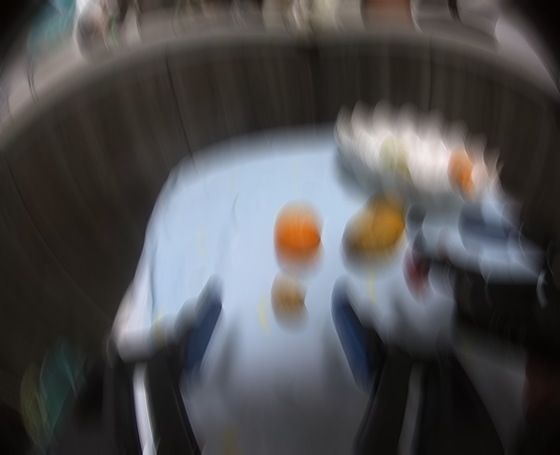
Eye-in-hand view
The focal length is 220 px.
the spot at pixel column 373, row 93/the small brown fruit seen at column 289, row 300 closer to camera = the small brown fruit seen at column 289, row 300
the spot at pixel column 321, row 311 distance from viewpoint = 16 cm
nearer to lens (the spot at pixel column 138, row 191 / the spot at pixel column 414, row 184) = the spot at pixel column 414, row 184
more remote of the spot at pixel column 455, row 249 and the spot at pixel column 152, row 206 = the spot at pixel column 152, row 206
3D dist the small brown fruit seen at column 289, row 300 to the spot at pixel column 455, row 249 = 20 cm
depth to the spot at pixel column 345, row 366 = 13 cm
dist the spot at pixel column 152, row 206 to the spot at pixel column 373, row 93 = 64 cm
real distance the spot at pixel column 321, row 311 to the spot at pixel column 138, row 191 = 44 cm
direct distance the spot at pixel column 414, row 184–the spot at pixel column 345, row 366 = 19 cm
